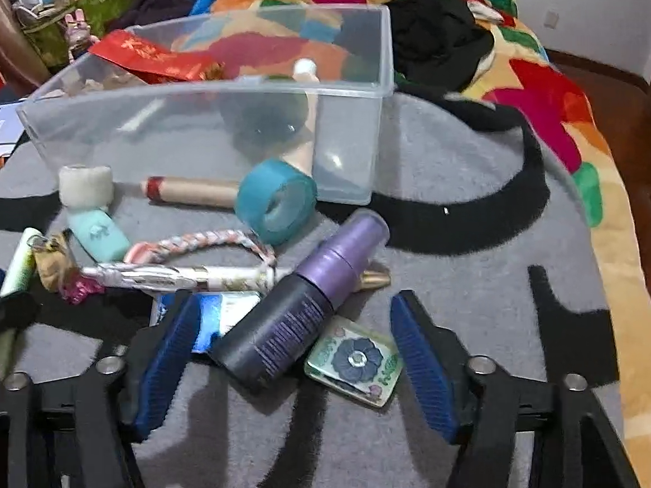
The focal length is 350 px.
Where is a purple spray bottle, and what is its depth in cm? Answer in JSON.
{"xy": [285, 322], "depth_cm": 11.2}
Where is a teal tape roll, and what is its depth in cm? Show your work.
Pixel: (276, 196)
Endpoints: (250, 228), (299, 171)
Size in the image = √((299 − 250)² + (228 − 171)²) = 75 px
Real size ≈ 3.4 cm
Depth = focal length × real size ÷ size in the image = 350 × 3.4 ÷ 75 = 15.9 cm
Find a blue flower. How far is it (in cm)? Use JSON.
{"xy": [356, 360], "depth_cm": 12.0}
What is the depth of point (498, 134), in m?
0.211
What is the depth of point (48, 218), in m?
0.211
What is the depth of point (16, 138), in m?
0.663
